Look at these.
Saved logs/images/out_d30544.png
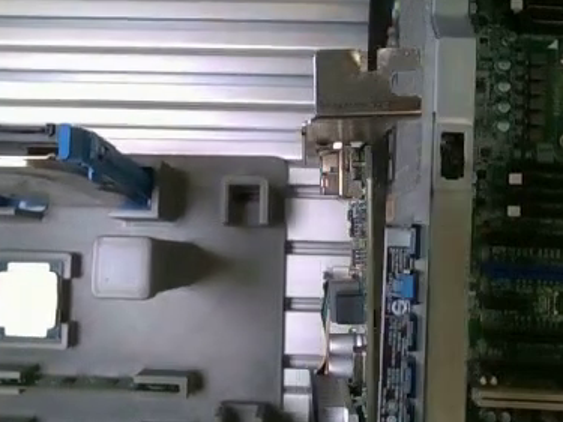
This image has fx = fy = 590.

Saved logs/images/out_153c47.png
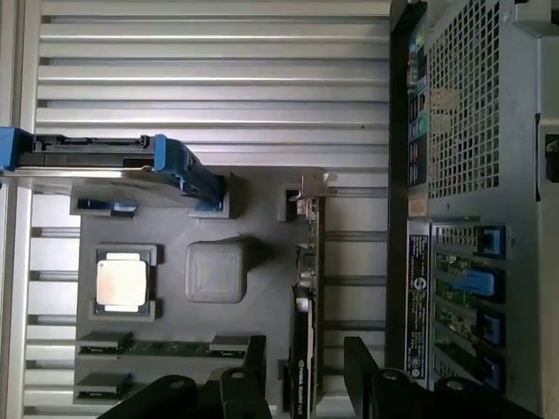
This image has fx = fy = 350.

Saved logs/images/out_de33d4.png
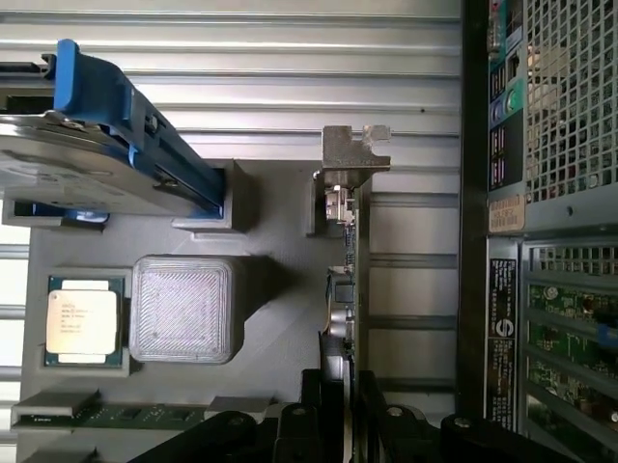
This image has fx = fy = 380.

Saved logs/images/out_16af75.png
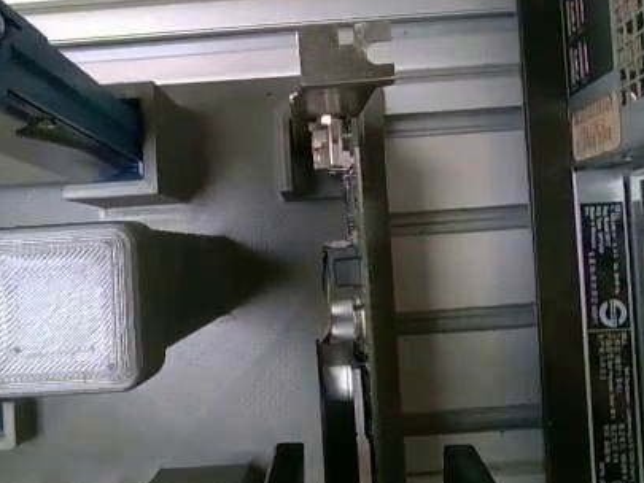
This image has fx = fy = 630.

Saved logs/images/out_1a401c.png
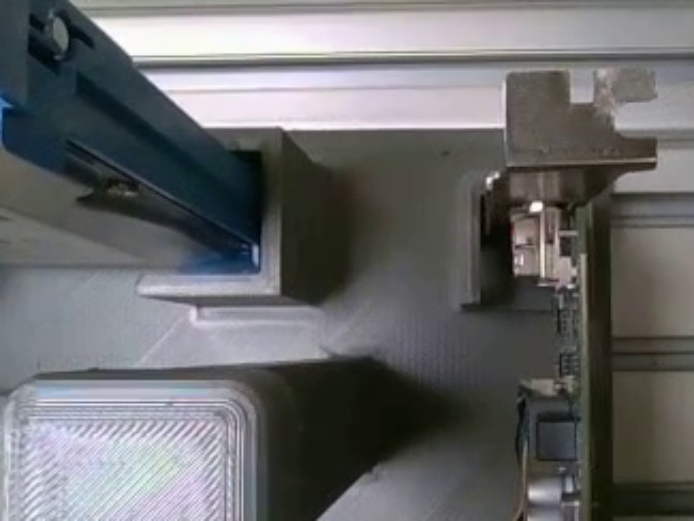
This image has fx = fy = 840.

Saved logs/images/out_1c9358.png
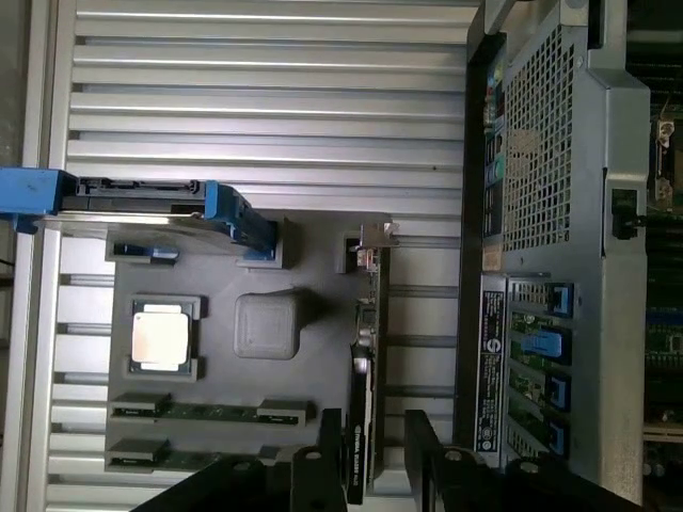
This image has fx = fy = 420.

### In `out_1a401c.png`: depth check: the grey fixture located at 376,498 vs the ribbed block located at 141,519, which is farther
grey fixture

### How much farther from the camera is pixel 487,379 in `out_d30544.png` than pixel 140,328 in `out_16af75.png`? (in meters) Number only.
0.265

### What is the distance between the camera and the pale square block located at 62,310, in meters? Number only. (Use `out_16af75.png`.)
0.103

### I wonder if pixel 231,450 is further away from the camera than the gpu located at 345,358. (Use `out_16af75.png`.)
yep

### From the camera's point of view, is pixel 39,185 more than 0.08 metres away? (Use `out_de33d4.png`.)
yep

